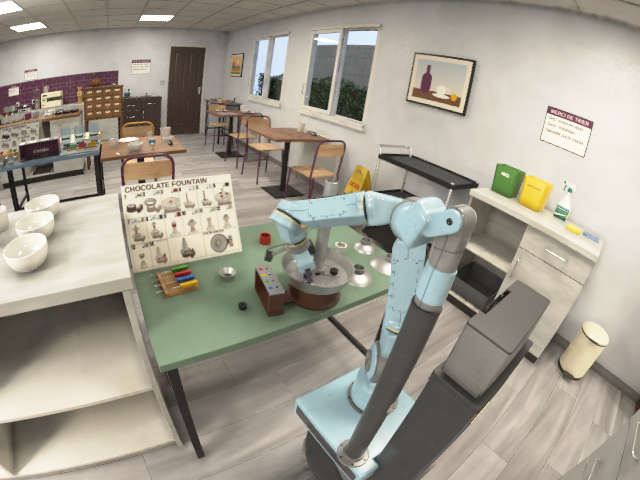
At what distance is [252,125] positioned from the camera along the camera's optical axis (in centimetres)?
404.4

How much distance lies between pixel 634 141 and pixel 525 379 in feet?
5.73

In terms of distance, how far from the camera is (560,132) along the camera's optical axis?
1.72 metres

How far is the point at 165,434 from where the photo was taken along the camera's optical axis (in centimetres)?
102.3

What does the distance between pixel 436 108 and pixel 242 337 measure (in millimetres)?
2552

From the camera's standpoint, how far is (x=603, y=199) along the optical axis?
155.3 cm

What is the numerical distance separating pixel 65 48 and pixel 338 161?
5884mm

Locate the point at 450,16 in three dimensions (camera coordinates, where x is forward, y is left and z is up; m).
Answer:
(2.159, -1.152, 1.972)

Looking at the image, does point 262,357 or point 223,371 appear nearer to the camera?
point 223,371

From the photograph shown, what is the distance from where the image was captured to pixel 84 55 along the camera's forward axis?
4.30 metres

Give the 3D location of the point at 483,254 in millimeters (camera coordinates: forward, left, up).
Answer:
(2017, -1140, -101)

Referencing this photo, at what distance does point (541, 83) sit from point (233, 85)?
5.85 m

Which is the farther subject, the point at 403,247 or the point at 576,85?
the point at 576,85

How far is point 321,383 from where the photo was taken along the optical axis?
1.53 meters

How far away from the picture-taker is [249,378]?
148.6cm

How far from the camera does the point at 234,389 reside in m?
1.41

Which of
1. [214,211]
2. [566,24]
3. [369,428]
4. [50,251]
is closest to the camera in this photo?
[369,428]

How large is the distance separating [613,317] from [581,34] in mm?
2030

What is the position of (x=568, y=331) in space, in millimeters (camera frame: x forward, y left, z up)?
(1867, -1925, -709)

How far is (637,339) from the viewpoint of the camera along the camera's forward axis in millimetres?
1378

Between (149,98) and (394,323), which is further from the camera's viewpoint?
(149,98)

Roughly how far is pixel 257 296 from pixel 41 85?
686.3cm

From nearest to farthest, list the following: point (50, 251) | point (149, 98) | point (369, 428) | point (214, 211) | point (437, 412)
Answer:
point (437, 412), point (369, 428), point (50, 251), point (214, 211), point (149, 98)
